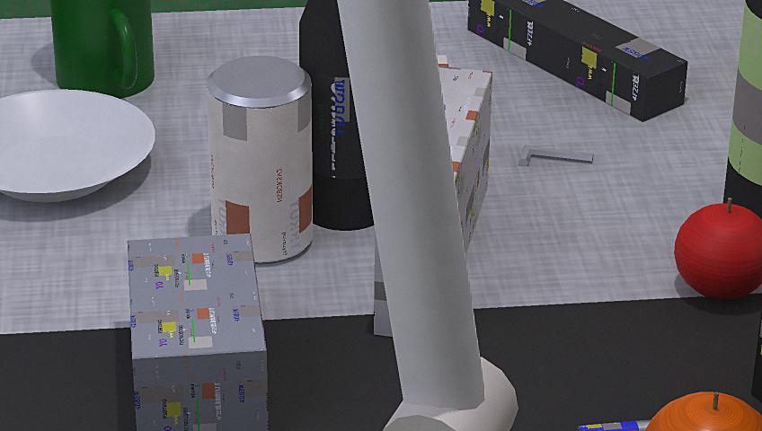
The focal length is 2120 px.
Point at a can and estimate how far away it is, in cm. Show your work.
Pixel: (261, 154)
Opposite edges: (258, 56), (260, 263)
Apparent size = √((260 - 258)² + (263 - 56)²) = 207 px
Real size ≈ 13.3 cm
Depth = focal length × real size / apparent size = 2120 × 13.3 / 207 = 136.2 cm
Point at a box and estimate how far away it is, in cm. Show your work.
Pixel: (585, 53)
Opposite edges: (562, 79), (594, 15)
Apparent size = √((594 - 562)² + (79 - 15)²) = 72 px
Real size ≈ 5.6 cm
Depth = focal length × real size / apparent size = 2120 × 5.6 / 72 = 164.9 cm
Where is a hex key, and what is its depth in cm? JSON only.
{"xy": [553, 154], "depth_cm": 149.0}
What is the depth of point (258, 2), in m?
3.082
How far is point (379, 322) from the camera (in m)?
1.301
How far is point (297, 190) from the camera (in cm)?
135.3
